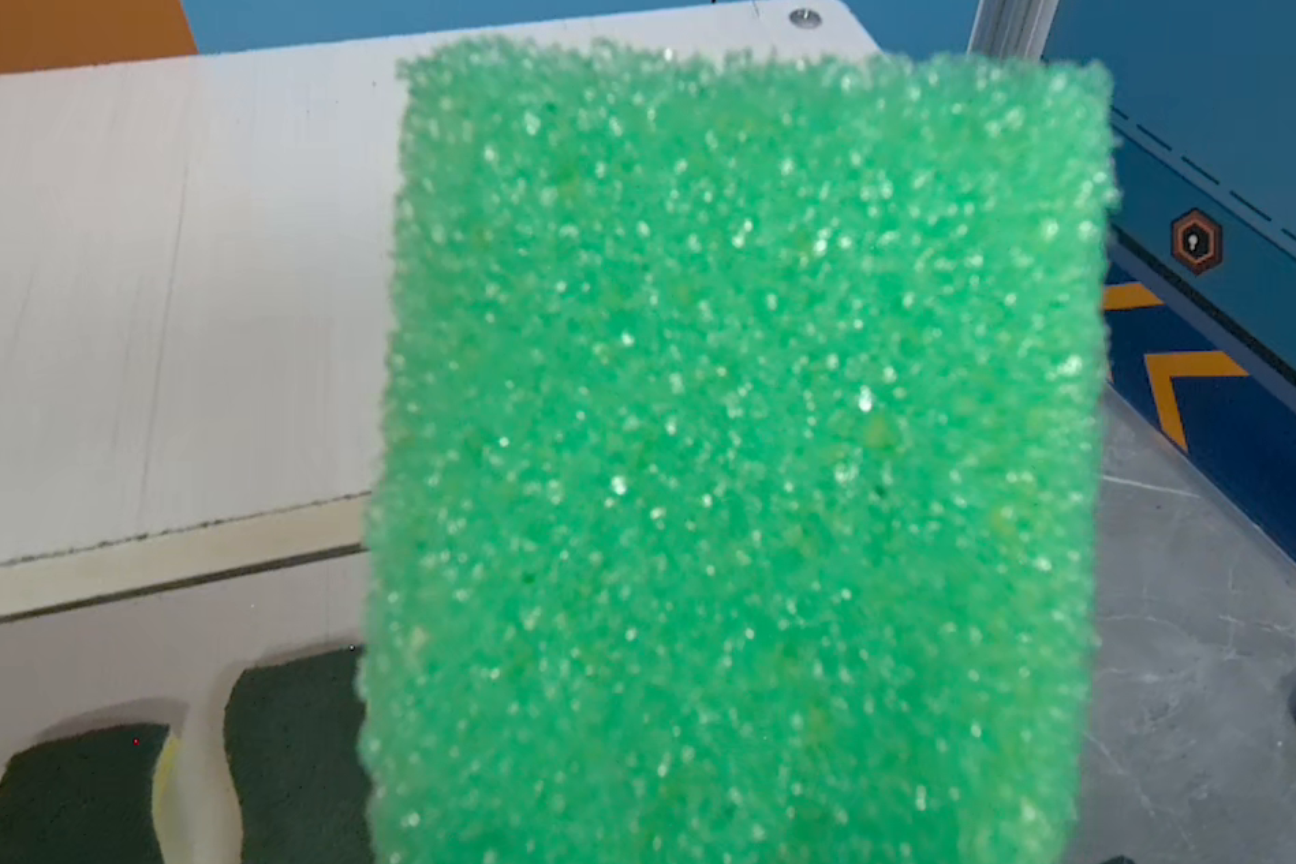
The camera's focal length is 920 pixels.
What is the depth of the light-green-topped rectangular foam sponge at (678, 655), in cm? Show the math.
Actual size ≈ 6.4 cm
Edge pixels: (369, 641), (1089, 674)
Size in the image = √((1089 - 369)² + (674 - 641)²) = 721 px
Depth = focal length · actual size / size in the image = 920 · 6.4 / 721 = 8.2 cm
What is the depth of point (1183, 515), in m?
0.654
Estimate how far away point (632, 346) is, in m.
0.083
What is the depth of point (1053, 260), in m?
0.078
